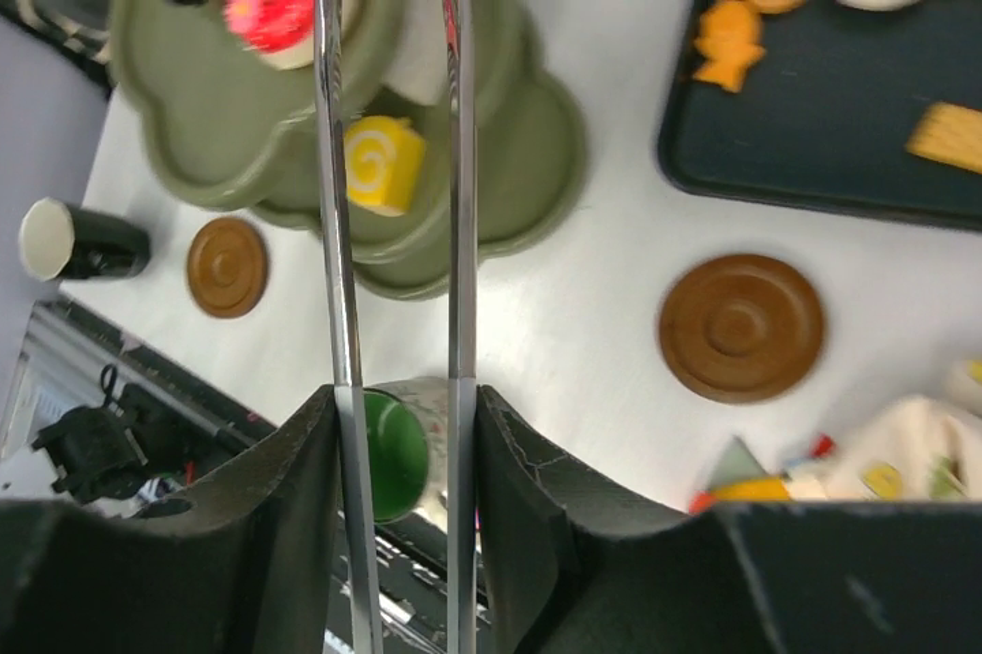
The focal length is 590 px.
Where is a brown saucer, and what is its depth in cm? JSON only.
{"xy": [742, 319], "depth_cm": 42.3}
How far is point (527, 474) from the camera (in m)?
0.088
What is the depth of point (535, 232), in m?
0.483
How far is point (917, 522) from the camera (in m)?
0.034
